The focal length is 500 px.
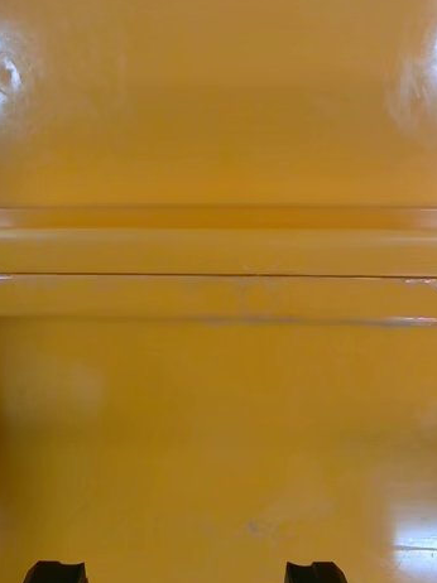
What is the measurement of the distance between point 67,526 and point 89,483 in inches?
1.24

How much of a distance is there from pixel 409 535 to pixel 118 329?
18.5 cm

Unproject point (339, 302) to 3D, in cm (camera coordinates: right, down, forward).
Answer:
(3.9, 0.4, 16.7)

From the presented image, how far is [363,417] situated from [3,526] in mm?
204

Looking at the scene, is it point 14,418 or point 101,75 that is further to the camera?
point 14,418

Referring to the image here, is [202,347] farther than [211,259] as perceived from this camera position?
Yes

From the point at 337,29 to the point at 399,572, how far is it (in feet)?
0.87

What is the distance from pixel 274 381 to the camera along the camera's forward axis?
0.788ft

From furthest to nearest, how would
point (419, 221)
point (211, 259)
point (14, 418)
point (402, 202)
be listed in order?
point (14, 418), point (402, 202), point (419, 221), point (211, 259)

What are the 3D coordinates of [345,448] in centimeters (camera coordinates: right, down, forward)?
(6.3, 7.8, 24.6)

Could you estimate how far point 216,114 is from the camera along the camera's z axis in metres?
0.22

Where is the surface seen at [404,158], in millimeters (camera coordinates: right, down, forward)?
(78, -55, 219)

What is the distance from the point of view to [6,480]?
255 millimetres

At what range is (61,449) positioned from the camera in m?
0.25

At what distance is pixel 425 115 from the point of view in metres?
0.21

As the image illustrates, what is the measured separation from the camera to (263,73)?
0.21 metres

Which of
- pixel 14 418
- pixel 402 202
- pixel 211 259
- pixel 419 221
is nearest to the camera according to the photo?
pixel 211 259

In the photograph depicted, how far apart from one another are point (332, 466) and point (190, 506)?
0.08 m

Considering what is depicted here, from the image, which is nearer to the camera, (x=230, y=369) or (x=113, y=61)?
(x=113, y=61)

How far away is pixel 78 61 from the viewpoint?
21.4cm

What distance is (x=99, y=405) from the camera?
0.24 meters

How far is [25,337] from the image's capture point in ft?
0.78

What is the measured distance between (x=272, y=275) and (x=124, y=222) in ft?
0.20
